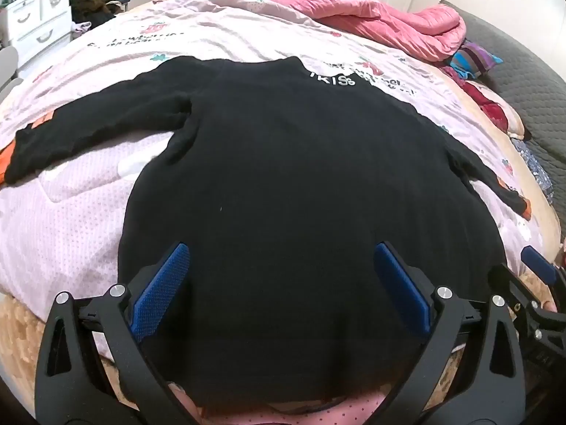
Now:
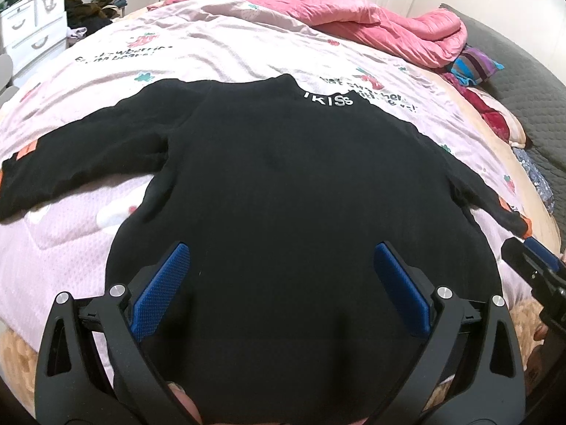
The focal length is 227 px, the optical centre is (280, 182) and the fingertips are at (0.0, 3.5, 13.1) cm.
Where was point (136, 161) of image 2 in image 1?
[158, 118]
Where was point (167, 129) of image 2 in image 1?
[188, 94]
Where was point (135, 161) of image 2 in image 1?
[157, 119]
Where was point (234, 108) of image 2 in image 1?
[248, 81]
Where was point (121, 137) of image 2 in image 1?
[143, 101]
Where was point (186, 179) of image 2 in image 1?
[207, 132]
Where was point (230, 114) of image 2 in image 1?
[244, 85]
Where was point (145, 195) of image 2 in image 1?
[167, 147]
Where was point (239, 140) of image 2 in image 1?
[254, 105]
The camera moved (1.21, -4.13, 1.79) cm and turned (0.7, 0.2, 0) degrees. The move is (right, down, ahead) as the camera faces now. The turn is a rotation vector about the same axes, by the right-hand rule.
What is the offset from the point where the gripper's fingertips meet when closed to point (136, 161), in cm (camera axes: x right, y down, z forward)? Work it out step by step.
Match in image 1: (158, 118)
Lens distortion: too large to triangulate
Depth by eye ≈ 18.1 cm
Right of the camera ≈ -13.5 cm
Down from the camera ≈ -2.0 cm
From the fingertips = (right, down, depth) − fingertips = (-13.5, -2.0, 18.1) − (0.0, 3.5, 13.1) = (-13.5, -5.5, 5.0) cm
Would the fingertips close on that exact spot? no
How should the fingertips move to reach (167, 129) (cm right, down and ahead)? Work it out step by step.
Match in image 1: (188, 94)
Lens distortion: too large to triangulate
Depth by eye ≈ 20.6 cm
Right of the camera ≈ -11.5 cm
Down from the camera ≈ -5.4 cm
From the fingertips = (right, down, depth) − fingertips = (-11.5, -5.4, 20.6) − (0.0, 3.5, 13.1) = (-11.5, -8.9, 7.5) cm
Would the fingertips close on that exact spot? no
